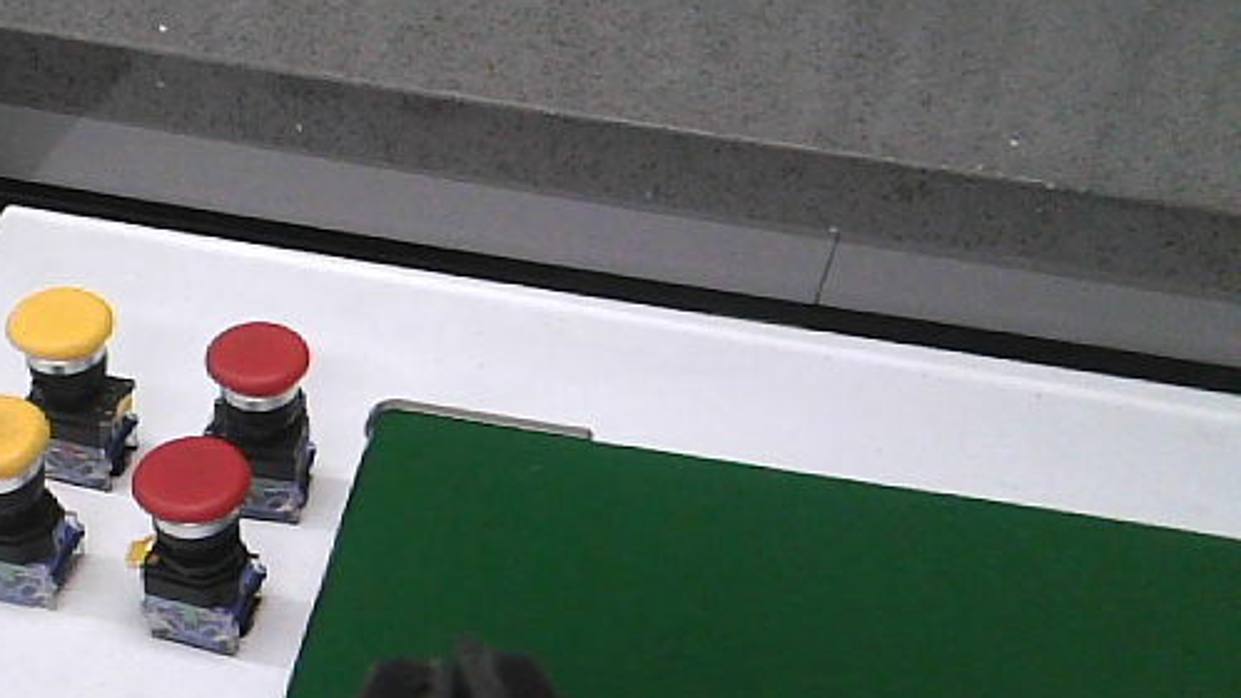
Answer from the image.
What's the distance to the red button at column 257, row 360 from the camera position? I need it in cm. Roughly is fine. Spell it out. Answer: Forty-four centimetres
narrower than 5 centimetres, the red button at column 257, row 360? Yes or no? Answer: Yes
How far does the green conveyor belt at column 933, row 691 lie from the point of view of this shot? I need it in cm. Roughly is fine. Spell it out. Answer: Thirty-six centimetres
